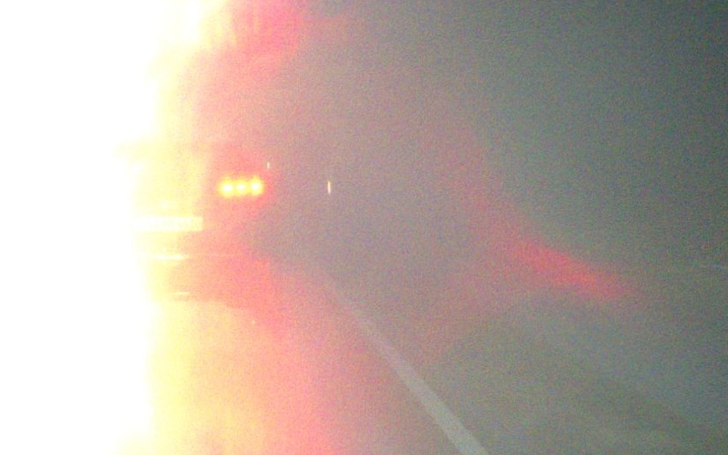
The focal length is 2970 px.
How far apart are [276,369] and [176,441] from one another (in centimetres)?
89

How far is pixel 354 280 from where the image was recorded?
847 inches

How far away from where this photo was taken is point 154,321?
2147cm

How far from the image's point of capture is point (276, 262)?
21.5 m

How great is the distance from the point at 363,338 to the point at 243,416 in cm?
104

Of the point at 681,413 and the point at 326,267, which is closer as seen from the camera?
the point at 681,413

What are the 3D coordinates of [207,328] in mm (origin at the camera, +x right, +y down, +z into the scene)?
(-1136, 721, 21513)

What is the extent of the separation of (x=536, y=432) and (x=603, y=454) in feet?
4.07

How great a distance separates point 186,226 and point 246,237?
45cm

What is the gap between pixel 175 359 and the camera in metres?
21.5

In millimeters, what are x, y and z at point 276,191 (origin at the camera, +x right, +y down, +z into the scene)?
(-633, -261, 21459)

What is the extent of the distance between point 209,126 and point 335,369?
1971 millimetres

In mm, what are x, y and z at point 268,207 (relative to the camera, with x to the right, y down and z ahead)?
(-691, -142, 21495)

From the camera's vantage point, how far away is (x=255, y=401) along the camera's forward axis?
21.6 m

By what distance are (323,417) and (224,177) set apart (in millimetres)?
1868

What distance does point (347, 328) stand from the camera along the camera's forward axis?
21.6 m

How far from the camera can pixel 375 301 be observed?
2148cm

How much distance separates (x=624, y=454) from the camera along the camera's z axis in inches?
589

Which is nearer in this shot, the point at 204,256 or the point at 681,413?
the point at 681,413

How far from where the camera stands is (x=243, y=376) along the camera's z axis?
70.6 feet
